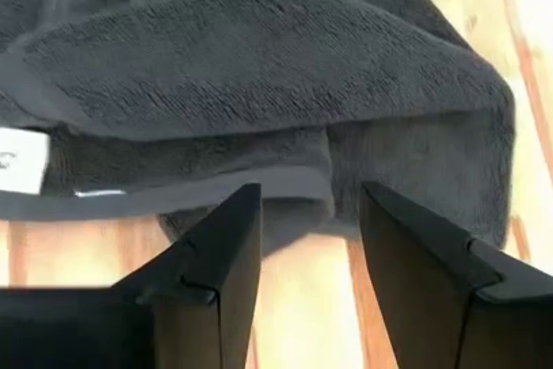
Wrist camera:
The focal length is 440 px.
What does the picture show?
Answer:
A dark grey folded cloth lies on a light wooden surface in front of two black gripper fingers.
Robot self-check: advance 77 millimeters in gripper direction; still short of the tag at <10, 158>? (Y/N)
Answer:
Y
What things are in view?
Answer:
Grey cloth, white tag, wooden surface, gripper fingers
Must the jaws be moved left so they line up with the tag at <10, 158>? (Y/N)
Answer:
Y
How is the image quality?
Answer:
Bright but slightly blurry
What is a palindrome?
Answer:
A palindrome is a word or phrase that reads the same forwards and backwards.
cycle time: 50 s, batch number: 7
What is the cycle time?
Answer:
50 s
